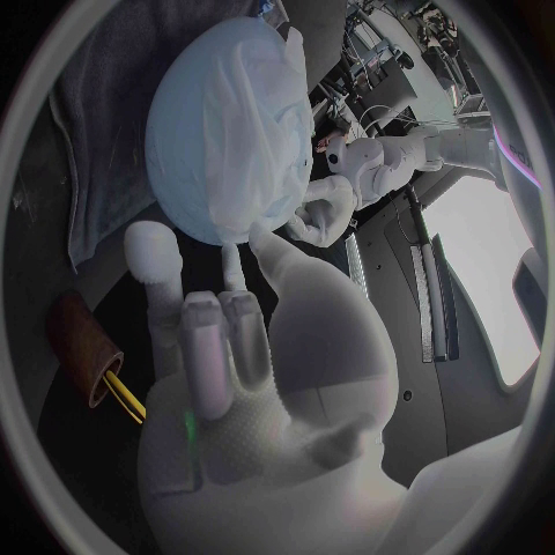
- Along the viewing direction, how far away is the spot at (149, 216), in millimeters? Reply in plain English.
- The camera is 232 mm from the spot at (149, 216).
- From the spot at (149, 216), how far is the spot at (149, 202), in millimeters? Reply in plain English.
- It's about 36 mm.
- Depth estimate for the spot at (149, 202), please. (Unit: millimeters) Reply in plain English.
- Maybe 206 mm.
